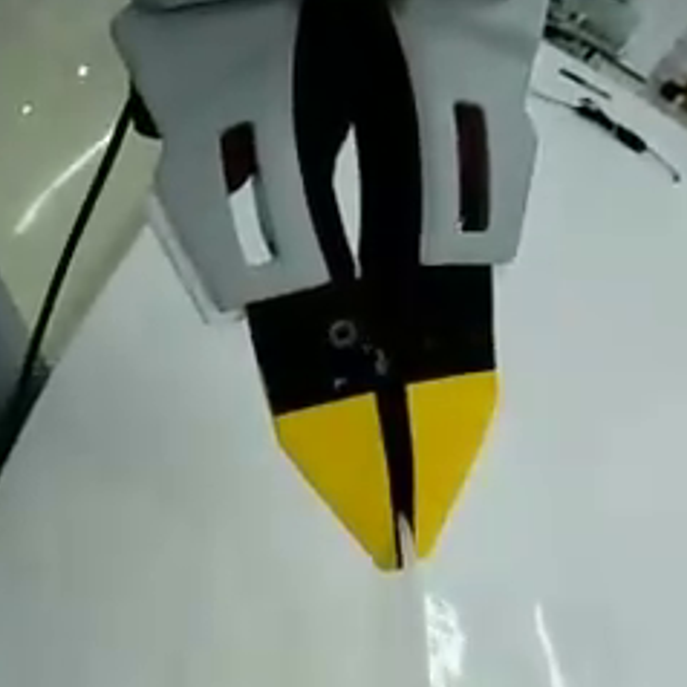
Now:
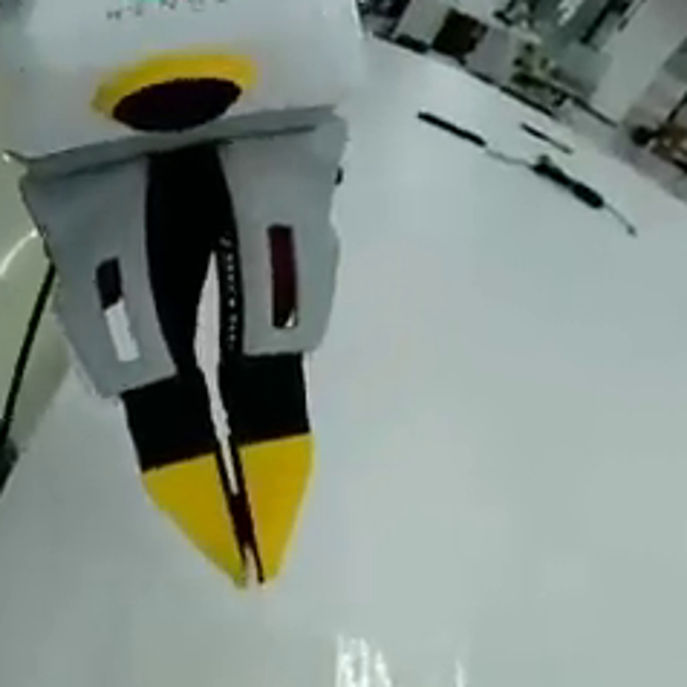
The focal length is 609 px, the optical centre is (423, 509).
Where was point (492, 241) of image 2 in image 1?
[541, 180]
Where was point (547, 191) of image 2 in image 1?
[591, 134]
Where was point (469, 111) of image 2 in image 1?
hidden
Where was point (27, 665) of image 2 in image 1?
[63, 615]
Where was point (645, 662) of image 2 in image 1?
out of view
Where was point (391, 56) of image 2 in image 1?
hidden
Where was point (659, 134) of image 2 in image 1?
out of view
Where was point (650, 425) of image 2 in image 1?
out of view
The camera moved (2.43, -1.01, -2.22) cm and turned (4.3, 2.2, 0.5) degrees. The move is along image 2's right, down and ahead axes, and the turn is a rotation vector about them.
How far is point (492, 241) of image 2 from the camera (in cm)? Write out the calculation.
In image 1: (541, 180)
Lens distortion: too large to triangulate
Estimated depth: about 63.1 cm
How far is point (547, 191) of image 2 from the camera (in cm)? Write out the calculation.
In image 1: (591, 134)
Lens distortion: too large to triangulate
Estimated depth: about 85.4 cm
